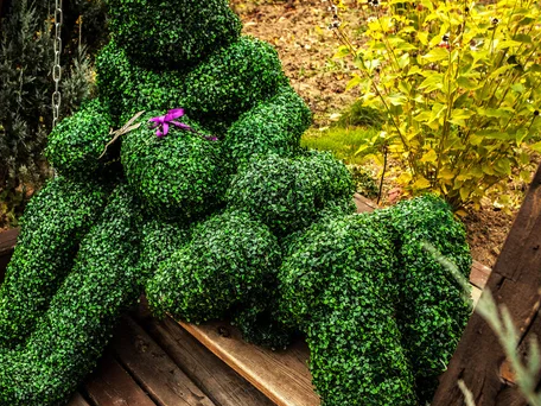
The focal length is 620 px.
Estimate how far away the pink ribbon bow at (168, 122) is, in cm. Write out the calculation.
Endpoints: (149, 123), (184, 110)
Physical size ≈ 15.3 cm
Size in the image = √((184 - 149)² + (123 - 110)²) = 37 px
Distance = focal length × physical size / size in the image = 620 × 15.3 / 37 = 256.4 cm
